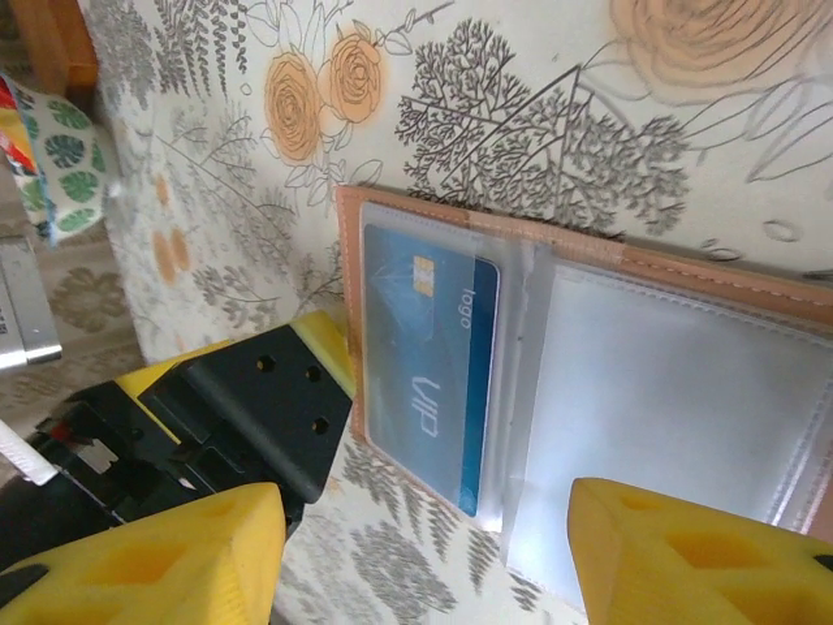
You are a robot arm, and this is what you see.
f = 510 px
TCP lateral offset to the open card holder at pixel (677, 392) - right by 5.4 cm
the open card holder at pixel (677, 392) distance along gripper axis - 2.1 cm
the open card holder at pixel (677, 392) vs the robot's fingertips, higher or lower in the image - higher
